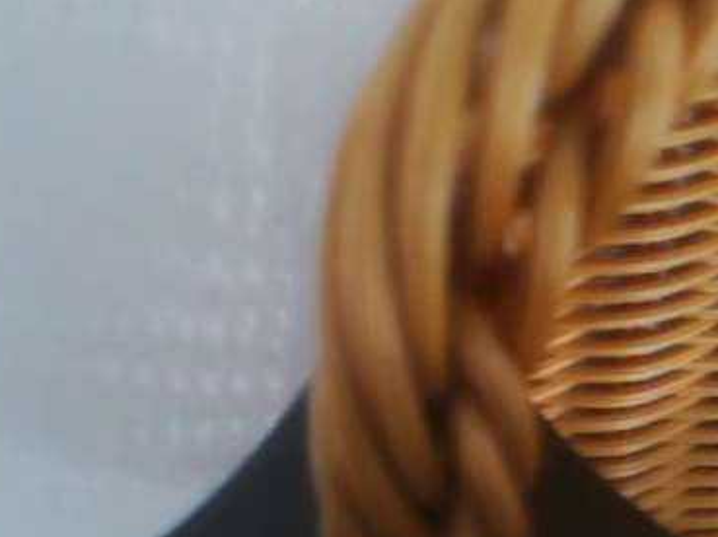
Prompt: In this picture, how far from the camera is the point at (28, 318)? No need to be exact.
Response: Estimated at 6 in.

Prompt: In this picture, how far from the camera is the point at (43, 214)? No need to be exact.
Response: Estimated at 6 in.

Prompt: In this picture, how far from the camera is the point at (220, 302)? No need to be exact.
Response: Estimated at 7 in.

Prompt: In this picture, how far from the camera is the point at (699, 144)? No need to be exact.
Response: Estimated at 6 in.

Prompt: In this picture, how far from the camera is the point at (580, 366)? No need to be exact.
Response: Estimated at 7 in.

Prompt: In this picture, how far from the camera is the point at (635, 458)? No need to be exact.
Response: Estimated at 7 in.

